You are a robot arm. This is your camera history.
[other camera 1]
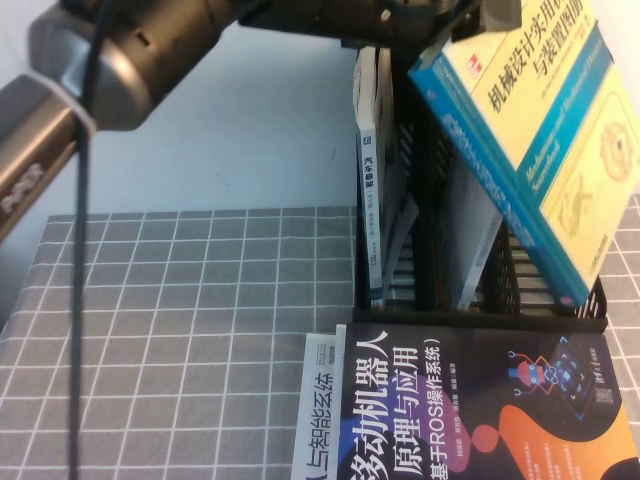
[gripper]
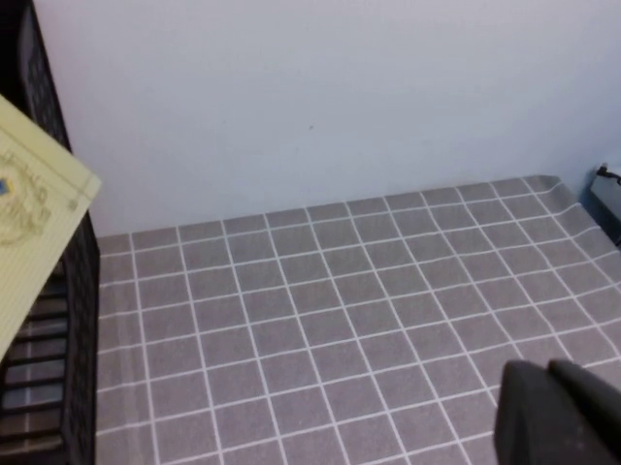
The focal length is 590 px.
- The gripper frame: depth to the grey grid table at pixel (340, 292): 60 centimeters
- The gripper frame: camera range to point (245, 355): 54 centimeters
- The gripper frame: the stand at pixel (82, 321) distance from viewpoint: 46 centimeters
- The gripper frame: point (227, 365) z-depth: 53 centimeters
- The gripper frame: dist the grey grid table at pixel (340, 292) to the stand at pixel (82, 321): 25 centimeters
